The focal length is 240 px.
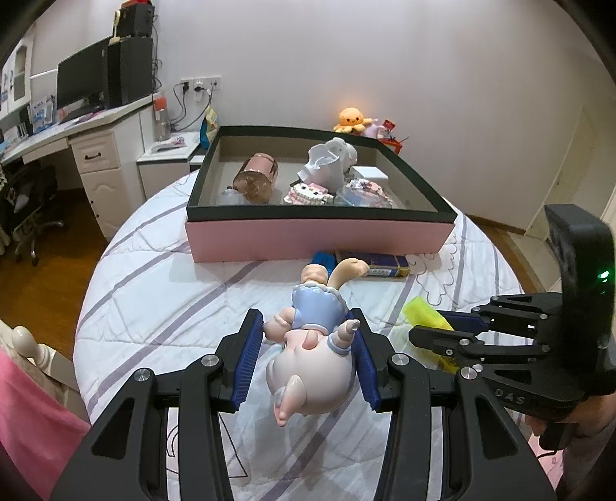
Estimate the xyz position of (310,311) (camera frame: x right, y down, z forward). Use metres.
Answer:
(0.004, 0.027, 0.109)

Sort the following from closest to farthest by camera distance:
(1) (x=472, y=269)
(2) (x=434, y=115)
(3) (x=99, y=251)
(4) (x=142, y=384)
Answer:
1. (4) (x=142, y=384)
2. (1) (x=472, y=269)
3. (3) (x=99, y=251)
4. (2) (x=434, y=115)

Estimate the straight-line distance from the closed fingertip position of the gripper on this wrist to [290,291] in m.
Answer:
0.06

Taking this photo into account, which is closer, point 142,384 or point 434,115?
point 142,384

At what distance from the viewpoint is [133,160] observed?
2.879ft

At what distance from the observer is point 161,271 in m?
0.18

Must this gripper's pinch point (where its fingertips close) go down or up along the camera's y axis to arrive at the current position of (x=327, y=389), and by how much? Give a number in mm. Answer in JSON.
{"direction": "down", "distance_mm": 18}

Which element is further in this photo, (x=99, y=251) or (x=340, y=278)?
(x=99, y=251)

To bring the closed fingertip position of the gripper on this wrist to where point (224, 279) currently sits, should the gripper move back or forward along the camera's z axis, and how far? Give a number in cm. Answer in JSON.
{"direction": "forward", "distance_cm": 6.0}

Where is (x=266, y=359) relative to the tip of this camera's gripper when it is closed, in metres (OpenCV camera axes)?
(-0.024, 0.037, 0.018)

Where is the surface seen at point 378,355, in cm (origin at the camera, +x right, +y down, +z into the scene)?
(2.8, 3.8, 7.9)

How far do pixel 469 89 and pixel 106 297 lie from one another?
196.3 centimetres

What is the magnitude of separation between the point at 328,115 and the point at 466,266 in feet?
4.16

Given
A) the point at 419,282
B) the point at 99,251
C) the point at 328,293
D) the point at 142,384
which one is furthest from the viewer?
the point at 99,251

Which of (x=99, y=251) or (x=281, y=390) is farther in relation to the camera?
(x=99, y=251)

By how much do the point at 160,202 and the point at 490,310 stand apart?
360mm

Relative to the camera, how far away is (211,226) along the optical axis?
178 mm

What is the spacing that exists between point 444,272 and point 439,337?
12.5 centimetres

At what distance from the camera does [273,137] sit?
34.8cm

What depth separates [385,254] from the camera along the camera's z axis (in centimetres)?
24.4

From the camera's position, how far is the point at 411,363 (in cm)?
7.2

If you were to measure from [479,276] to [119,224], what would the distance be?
1.43 m

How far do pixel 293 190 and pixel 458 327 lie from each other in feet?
0.69

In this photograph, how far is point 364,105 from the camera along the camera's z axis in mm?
1180

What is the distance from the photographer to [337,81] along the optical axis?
106.7 cm

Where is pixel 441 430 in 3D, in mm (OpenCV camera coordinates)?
(102, 130, 115)

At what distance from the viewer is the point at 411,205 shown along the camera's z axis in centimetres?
30.7
